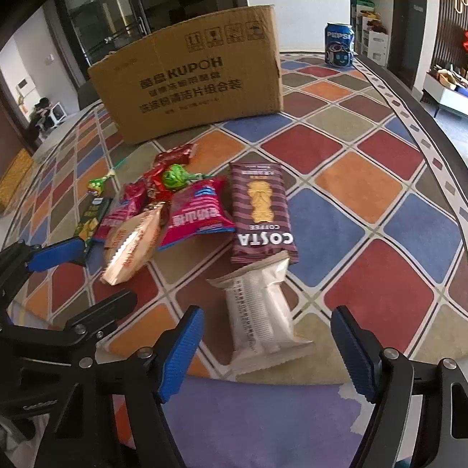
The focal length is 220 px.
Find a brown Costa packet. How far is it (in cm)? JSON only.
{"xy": [259, 194], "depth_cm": 16.5}
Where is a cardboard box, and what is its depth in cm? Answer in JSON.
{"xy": [213, 67], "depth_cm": 17.9}
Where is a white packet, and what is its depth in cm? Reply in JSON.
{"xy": [259, 311], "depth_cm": 11.2}
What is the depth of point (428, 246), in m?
0.147
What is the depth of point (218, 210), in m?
0.152
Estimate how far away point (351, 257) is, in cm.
15.1
